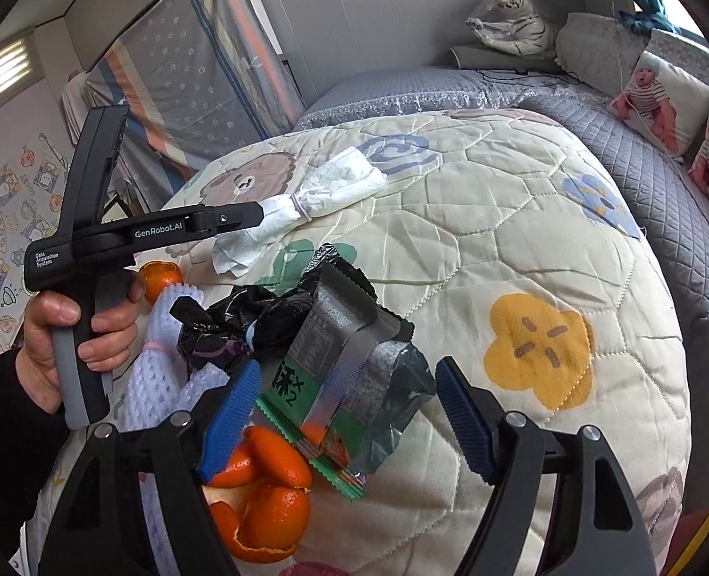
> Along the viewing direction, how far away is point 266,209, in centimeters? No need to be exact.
approximately 22 centimeters
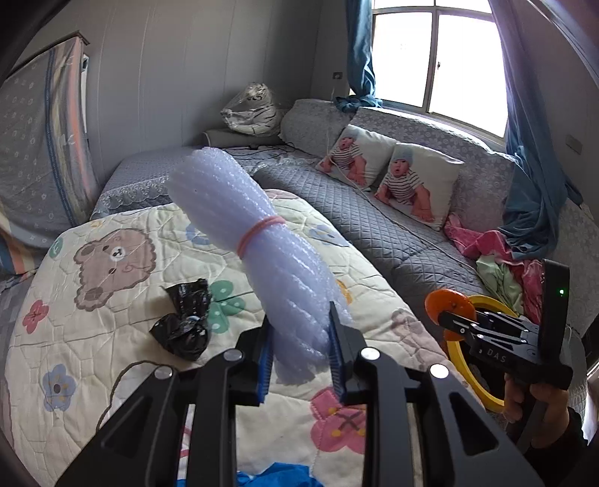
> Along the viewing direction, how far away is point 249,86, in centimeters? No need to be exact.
approximately 152 centimeters
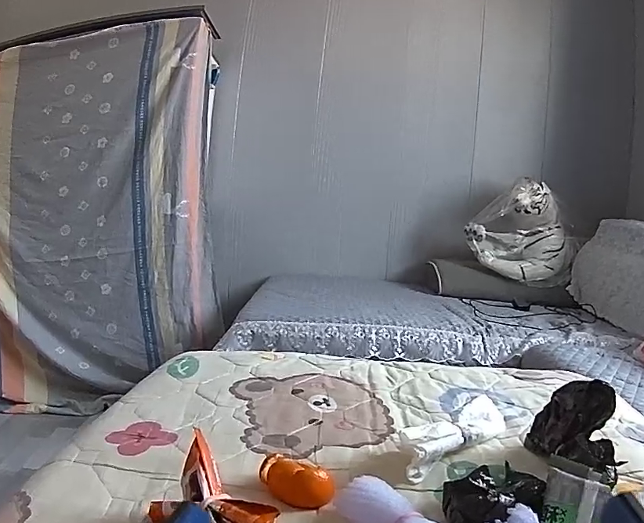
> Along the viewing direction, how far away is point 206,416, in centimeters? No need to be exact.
approximately 55 centimeters
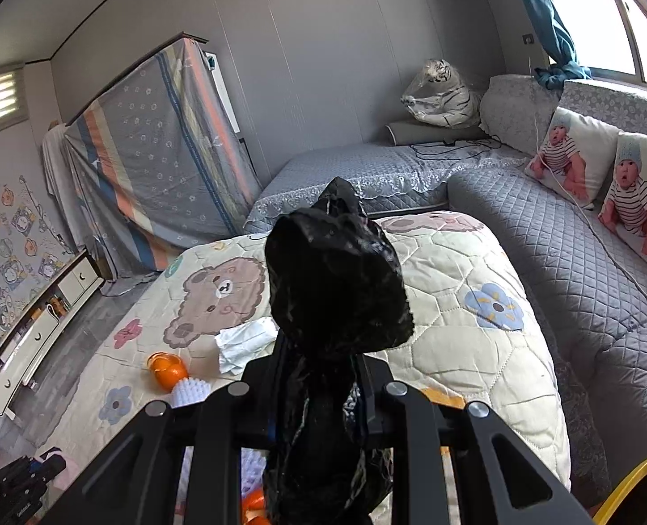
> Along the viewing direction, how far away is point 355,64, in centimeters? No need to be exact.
approximately 165 centimeters
